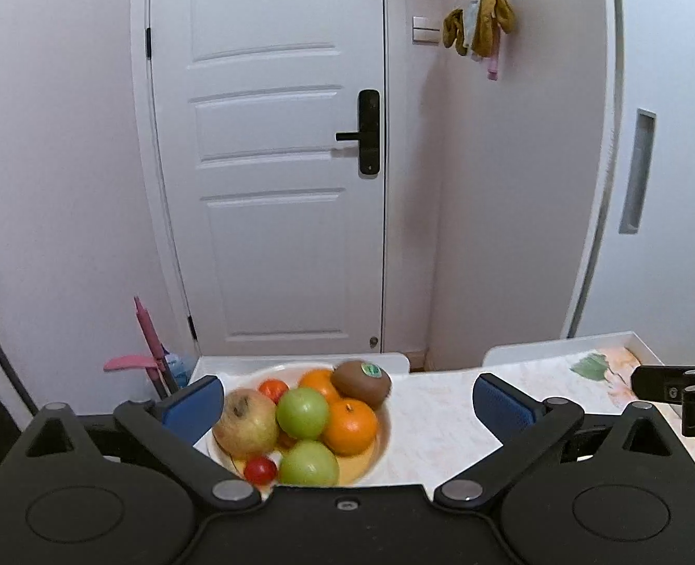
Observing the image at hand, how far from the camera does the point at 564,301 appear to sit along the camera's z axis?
1.864ft

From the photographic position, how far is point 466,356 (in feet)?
3.592

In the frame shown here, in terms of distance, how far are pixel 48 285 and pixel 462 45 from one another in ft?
3.823

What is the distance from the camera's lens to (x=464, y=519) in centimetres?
5.2

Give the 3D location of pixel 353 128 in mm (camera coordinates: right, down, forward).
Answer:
(18, -487, 1159)

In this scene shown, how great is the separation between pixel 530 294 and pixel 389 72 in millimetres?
812

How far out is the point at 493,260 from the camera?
34.22 inches

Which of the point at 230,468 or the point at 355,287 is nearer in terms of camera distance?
the point at 230,468

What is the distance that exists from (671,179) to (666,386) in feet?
1.766

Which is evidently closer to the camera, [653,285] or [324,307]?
[653,285]

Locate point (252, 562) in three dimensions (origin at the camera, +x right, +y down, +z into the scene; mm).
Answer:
(-14, 40, 43)

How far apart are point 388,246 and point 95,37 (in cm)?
118.1

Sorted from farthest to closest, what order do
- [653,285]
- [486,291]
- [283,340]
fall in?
1. [283,340]
2. [486,291]
3. [653,285]

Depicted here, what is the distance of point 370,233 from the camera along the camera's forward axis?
1.325 meters

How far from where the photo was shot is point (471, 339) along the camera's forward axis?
1.049m

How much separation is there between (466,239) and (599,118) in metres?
0.636

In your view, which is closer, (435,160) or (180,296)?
(435,160)

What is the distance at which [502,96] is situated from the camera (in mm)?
711

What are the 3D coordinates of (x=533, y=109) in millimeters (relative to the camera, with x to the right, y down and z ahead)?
(338, -317, 597)

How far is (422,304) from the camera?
1.474 meters

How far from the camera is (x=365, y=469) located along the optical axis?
351 millimetres

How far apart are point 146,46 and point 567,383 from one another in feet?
4.656

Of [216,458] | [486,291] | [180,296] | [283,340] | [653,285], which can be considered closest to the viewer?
[216,458]
